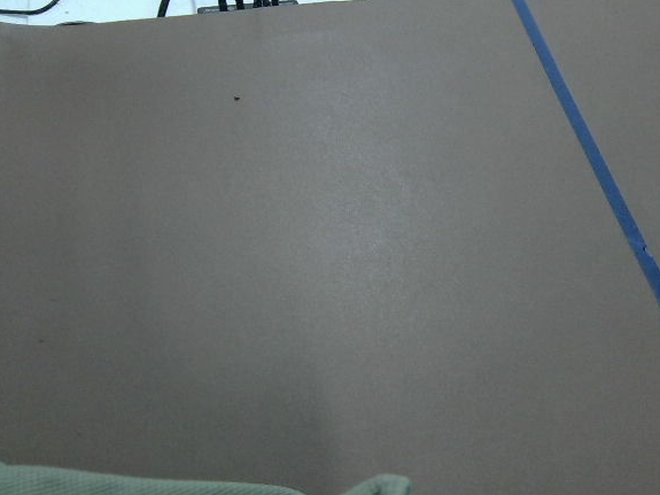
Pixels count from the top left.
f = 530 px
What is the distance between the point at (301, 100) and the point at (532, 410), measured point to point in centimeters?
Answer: 22.5 centimetres.
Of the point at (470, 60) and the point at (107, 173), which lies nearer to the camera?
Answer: The point at (107, 173).
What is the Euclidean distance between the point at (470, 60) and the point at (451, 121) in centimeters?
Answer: 5.8 centimetres.
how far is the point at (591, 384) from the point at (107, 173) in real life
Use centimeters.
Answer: 28.6 centimetres.
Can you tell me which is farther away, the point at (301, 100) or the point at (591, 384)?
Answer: The point at (301, 100).
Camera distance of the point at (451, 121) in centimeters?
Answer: 33.9 centimetres.
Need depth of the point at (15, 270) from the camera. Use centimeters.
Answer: 27.8 centimetres.
